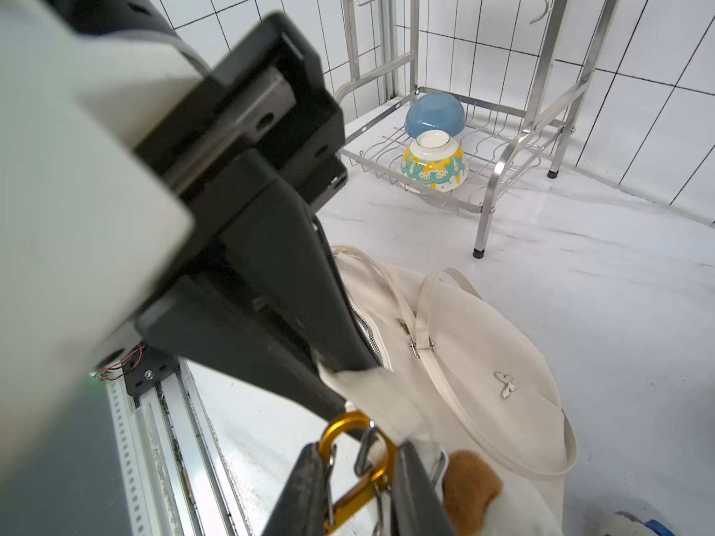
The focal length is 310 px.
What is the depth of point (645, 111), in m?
0.471
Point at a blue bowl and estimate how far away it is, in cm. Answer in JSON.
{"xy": [436, 111], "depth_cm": 56.5}
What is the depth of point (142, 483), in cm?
36.5
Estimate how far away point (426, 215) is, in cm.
54.6
